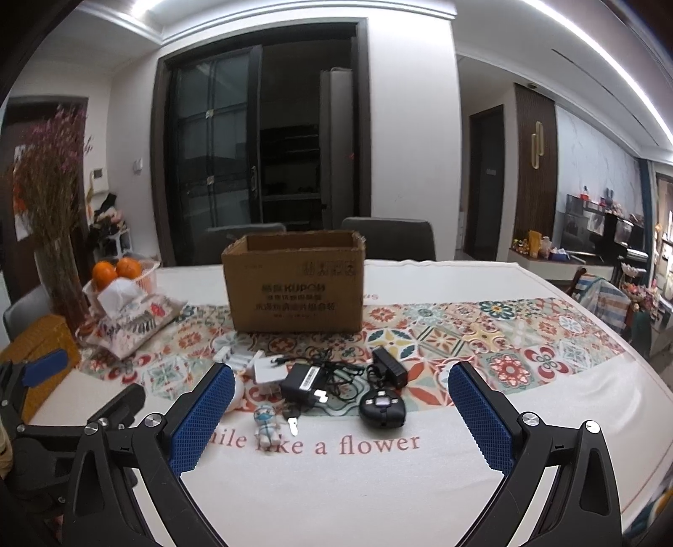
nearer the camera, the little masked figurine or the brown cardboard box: The little masked figurine
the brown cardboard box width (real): 22.3 cm
